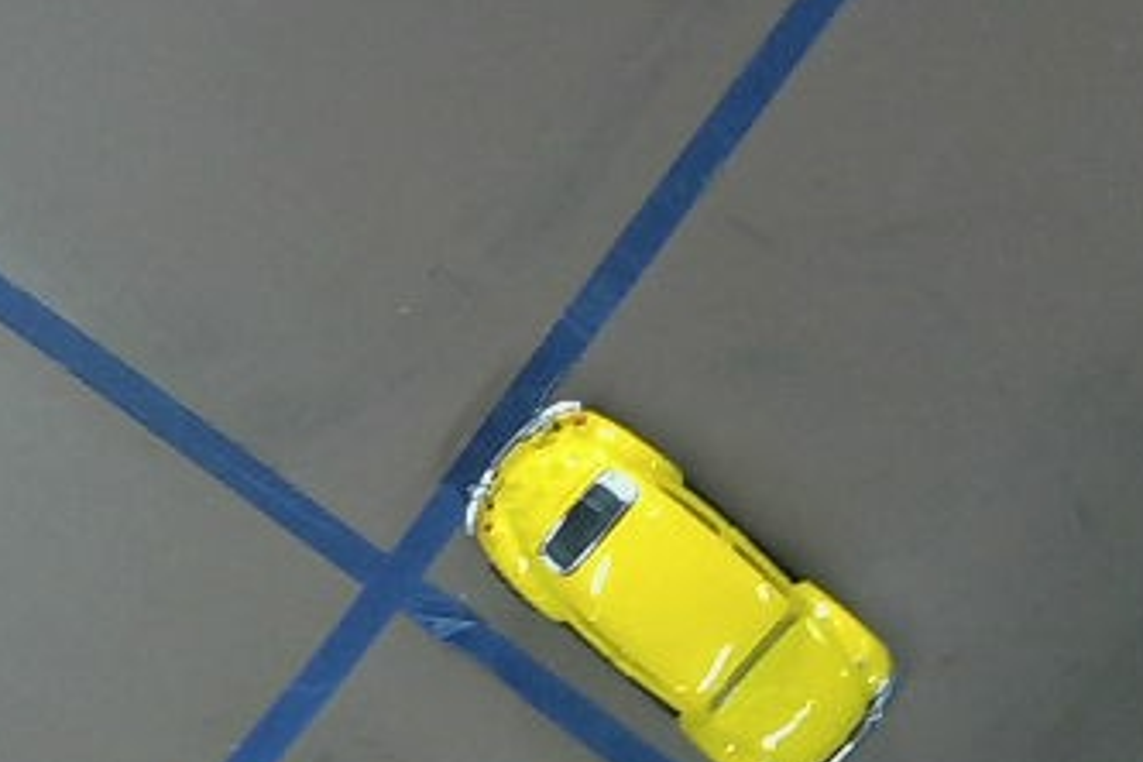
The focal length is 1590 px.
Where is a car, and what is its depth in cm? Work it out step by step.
Position in the image: (774, 681)
Edges: (502, 448), (852, 746)
Span in pixels = √((852 − 502)² + (746 − 448)²) = 460 px
True span ≈ 11.2 cm
Distance from the camera = focal length × true span ÷ span in pixels = 1590 × 11.2 ÷ 460 = 38.7 cm
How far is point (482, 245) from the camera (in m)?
0.389
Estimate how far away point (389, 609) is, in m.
0.400
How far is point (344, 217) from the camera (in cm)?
38.8
